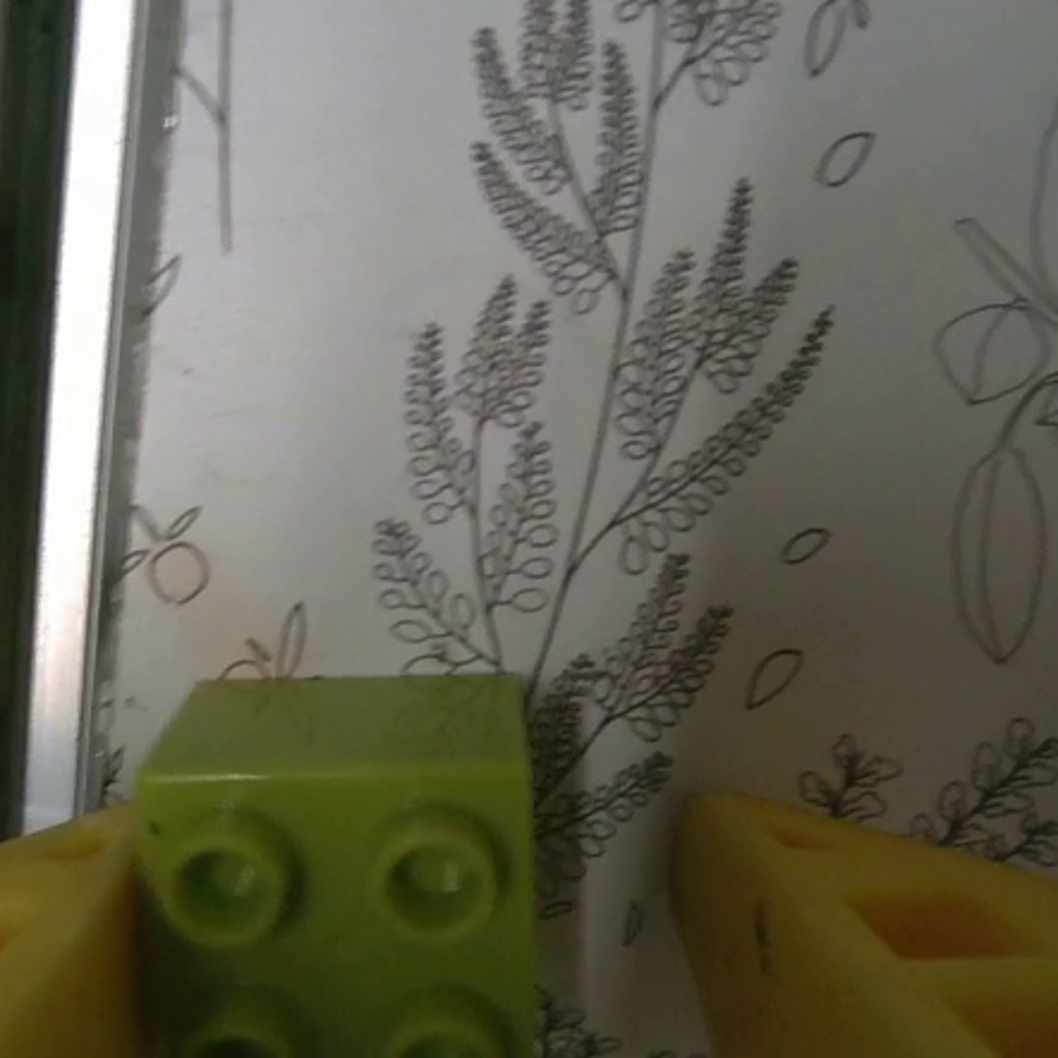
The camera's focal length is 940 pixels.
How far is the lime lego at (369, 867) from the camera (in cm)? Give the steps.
True size ~ 3.2 cm
Edge pixels: (138, 872), (533, 865)
Apparent size = sqrt((533 - 138)**2 + (872 - 865)**2) = 395 px
Depth = focal length * true size / apparent size = 940 * 3.2 / 395 = 7.6 cm
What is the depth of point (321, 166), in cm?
8.2
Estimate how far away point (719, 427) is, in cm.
8.5
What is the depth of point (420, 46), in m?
0.08
